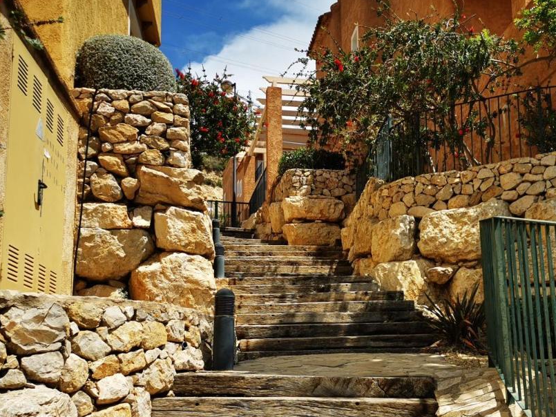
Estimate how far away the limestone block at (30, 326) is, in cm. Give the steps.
Endpoints: (0, 328), (69, 328)
Actual size ≈ 38.2 cm
Apparent size = 69 - 0 = 69 px
Focal length ≈ 560 px
Distance = focal length * actual size / apparent size = 560 * 38.2 / 69 = 310.0 cm
